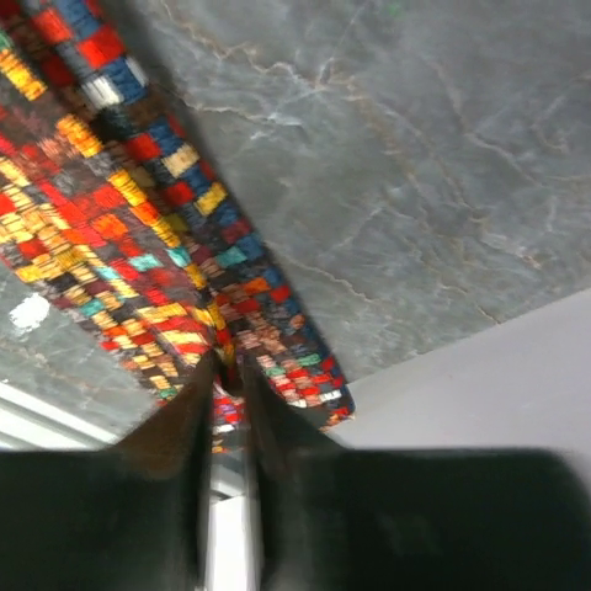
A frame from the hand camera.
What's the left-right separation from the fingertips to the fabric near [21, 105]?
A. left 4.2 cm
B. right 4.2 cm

A

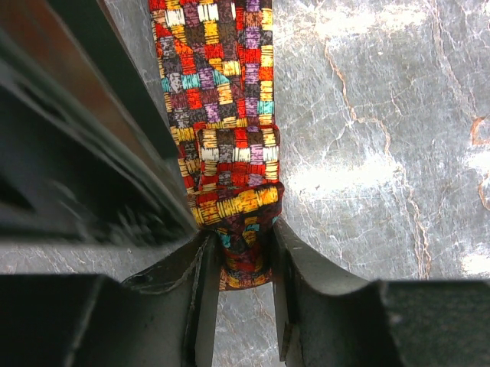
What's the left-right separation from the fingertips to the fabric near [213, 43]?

Left 1.3 cm.

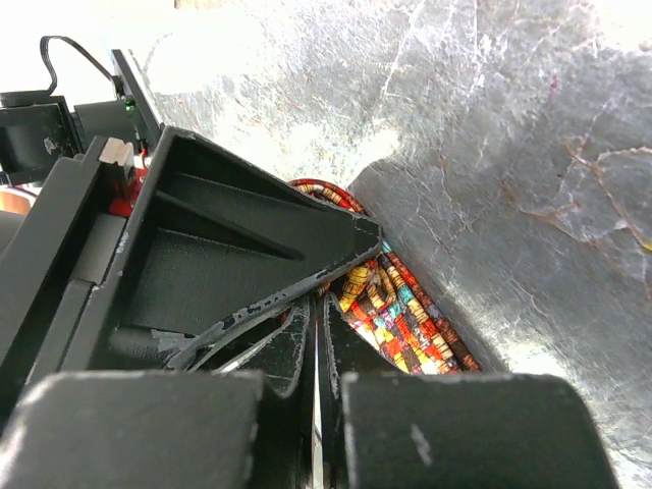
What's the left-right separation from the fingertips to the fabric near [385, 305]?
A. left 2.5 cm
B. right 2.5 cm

B

